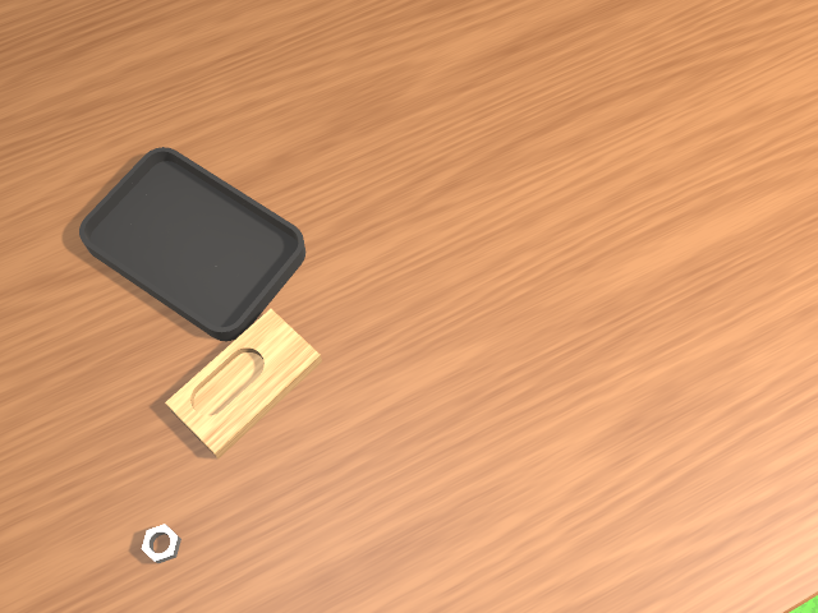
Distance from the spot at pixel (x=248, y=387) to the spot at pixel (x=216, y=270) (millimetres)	93 mm
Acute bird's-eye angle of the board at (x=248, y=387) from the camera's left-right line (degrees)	46°
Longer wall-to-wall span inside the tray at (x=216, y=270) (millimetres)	129 mm
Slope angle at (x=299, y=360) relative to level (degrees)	1°
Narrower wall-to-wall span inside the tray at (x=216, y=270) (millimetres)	85 mm
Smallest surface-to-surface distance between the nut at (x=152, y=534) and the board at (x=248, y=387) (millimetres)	50 mm
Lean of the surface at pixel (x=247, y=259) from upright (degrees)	90°
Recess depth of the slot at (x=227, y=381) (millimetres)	8 mm
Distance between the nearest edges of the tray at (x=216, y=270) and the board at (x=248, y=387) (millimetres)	4 mm
